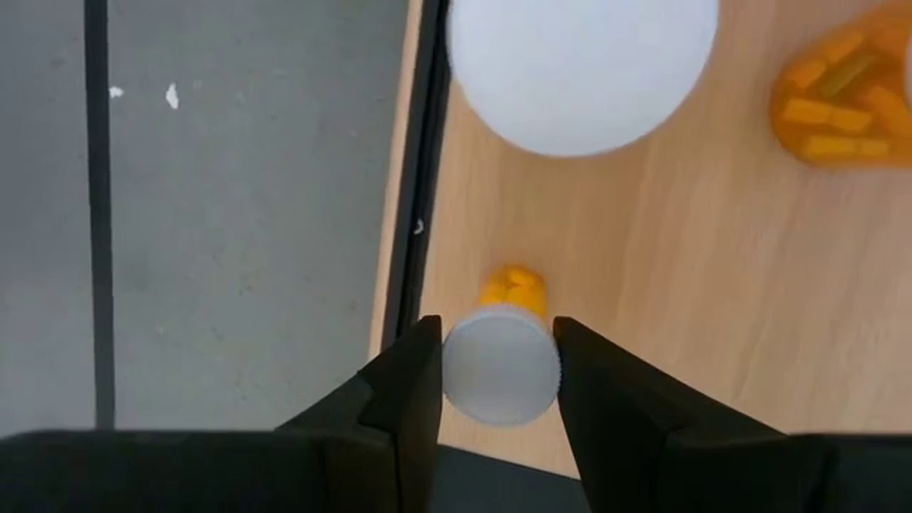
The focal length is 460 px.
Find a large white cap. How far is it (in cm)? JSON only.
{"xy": [577, 70], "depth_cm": 7.6}
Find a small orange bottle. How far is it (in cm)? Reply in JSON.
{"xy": [841, 114], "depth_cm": 12.3}
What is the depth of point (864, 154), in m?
0.123
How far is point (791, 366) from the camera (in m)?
0.140
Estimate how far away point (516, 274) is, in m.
0.149
